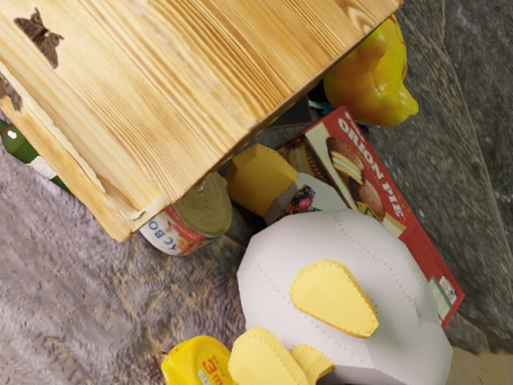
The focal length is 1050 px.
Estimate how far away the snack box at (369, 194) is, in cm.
103.9
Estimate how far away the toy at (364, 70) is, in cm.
119.0
